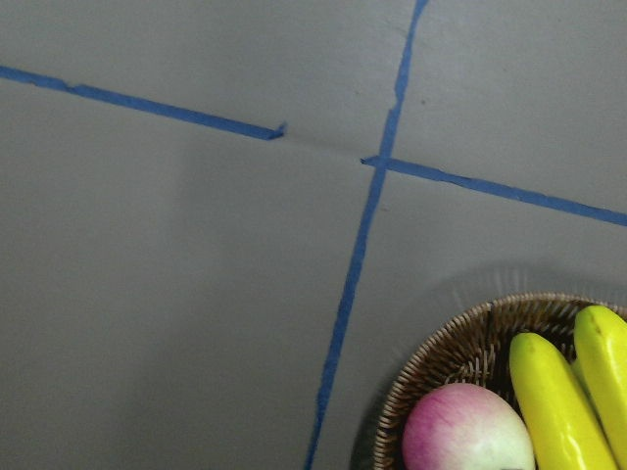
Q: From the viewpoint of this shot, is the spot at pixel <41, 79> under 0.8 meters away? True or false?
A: true
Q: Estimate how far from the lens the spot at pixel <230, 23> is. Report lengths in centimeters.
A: Looks like 37.9 centimeters.
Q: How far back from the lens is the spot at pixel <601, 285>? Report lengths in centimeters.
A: It's 35.8 centimeters away.
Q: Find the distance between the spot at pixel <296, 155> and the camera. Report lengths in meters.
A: Its depth is about 0.368 meters.
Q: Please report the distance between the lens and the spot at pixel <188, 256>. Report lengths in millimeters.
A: It's roughly 360 millimeters from the lens.
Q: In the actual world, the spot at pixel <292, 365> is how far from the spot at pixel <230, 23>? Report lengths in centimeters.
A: ~28.5 centimeters
